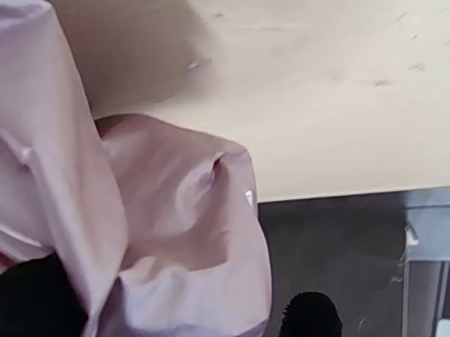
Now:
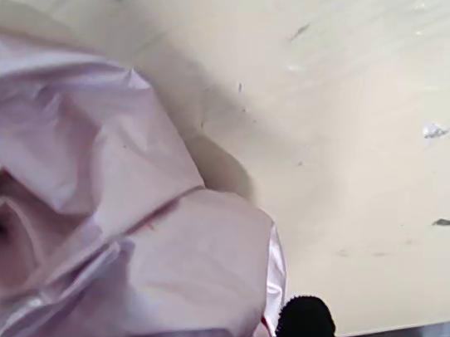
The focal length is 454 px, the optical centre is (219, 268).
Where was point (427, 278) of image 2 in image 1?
[427, 125]
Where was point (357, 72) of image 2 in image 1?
out of view
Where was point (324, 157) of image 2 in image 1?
out of view
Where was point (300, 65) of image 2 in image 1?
out of view
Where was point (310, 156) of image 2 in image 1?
out of view
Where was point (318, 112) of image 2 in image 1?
out of view
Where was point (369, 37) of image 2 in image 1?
out of view
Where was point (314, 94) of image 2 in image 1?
out of view
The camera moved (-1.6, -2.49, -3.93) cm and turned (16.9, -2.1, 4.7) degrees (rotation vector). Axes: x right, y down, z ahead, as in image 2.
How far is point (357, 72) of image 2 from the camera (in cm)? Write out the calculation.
Match in image 1: out of view, so can't triangulate
Depth by eye ≈ 16.1 cm
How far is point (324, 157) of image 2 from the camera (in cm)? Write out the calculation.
Match in image 1: out of view, so can't triangulate
Depth by eye ≈ 20.8 cm
